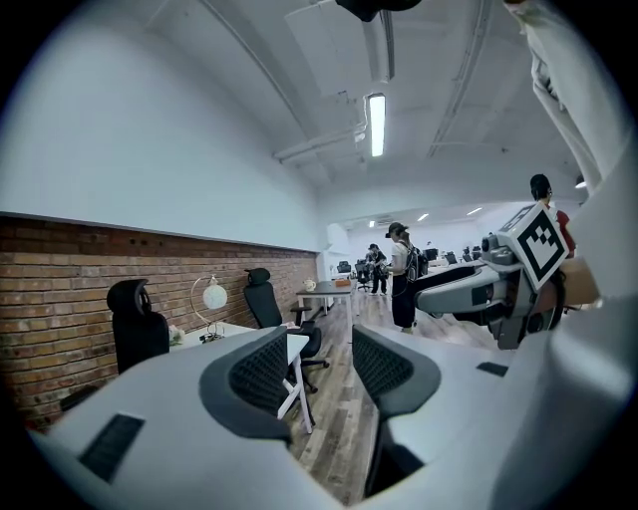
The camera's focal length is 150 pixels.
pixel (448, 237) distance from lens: 5.06 m
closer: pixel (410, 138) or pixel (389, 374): pixel (389, 374)
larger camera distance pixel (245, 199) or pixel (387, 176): pixel (387, 176)
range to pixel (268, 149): 1.75 m
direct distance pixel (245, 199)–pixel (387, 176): 3.09 m
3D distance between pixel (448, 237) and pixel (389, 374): 7.27 m
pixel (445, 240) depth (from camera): 5.11 m
